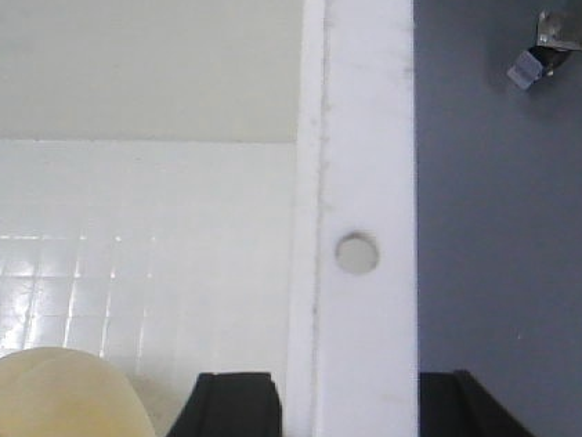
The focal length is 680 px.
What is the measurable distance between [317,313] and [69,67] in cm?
21.5

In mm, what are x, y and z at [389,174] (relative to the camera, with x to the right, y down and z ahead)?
(15, -7, 102)

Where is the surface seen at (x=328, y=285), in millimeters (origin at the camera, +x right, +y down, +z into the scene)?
(5, 9, 94)

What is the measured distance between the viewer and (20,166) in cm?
34.3

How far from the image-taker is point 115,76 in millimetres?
279

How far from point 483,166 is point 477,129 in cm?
7.2

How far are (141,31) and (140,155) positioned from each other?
0.289ft

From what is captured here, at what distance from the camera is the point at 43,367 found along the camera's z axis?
29.7 cm

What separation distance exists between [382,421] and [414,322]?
0.014 meters

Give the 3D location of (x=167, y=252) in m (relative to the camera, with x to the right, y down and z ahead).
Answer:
(-0.059, 0.016, 0.332)

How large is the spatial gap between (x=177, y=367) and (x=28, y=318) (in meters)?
0.069

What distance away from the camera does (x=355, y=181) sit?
101 mm

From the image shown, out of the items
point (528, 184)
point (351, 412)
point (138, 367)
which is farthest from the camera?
point (528, 184)

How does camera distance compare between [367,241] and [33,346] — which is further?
[33,346]

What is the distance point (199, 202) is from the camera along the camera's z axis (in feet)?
1.128

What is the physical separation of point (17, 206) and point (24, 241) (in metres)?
0.018

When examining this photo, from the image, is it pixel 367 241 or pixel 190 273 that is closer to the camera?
pixel 367 241

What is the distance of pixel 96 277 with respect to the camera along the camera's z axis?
321 millimetres

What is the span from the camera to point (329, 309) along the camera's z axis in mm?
93

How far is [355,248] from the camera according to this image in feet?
0.318

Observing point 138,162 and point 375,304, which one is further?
point 138,162

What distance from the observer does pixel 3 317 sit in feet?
1.034

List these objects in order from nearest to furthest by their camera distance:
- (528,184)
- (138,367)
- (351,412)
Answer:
1. (351,412)
2. (138,367)
3. (528,184)
